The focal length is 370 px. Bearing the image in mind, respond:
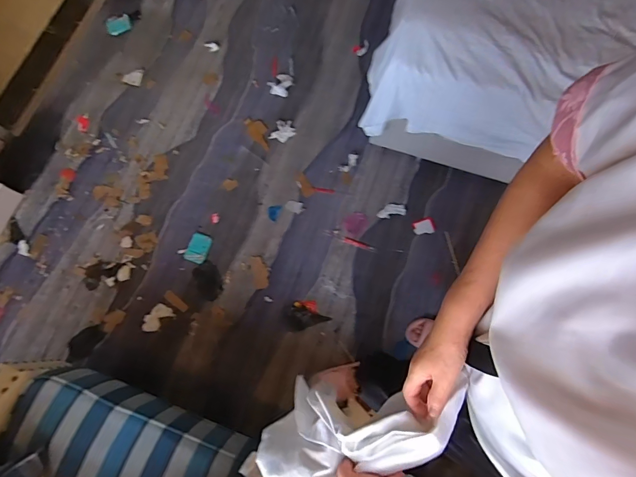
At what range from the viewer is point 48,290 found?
4.422 ft

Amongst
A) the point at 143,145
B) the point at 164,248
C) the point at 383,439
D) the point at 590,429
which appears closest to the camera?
the point at 590,429

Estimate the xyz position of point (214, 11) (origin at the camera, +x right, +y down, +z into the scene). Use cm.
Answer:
(-48.5, -106.2, 175.6)

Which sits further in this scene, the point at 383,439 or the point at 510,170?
the point at 510,170

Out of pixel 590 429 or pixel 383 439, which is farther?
pixel 383 439

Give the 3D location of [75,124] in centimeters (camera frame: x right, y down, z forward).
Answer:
(-99.4, -46.7, 153.9)

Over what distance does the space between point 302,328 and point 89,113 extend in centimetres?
124.9

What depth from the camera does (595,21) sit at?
1.014 metres

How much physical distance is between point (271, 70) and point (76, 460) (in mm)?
1442

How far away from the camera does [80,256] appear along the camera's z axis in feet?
4.536

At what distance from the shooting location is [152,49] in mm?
1664

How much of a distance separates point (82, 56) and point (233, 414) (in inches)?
62.56

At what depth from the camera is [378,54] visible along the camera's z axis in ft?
3.750

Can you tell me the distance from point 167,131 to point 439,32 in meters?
1.070

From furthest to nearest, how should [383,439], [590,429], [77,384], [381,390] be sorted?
[77,384], [381,390], [383,439], [590,429]

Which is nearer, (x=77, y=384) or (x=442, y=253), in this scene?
(x=77, y=384)

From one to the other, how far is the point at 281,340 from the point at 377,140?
77.1cm

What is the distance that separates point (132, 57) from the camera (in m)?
1.641

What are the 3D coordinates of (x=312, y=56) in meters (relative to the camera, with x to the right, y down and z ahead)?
(-0.021, -0.751, 1.545)

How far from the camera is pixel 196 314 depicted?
130.0 centimetres

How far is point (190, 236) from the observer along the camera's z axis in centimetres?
137.6

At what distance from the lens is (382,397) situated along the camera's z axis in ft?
2.497

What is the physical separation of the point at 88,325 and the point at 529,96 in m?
1.547
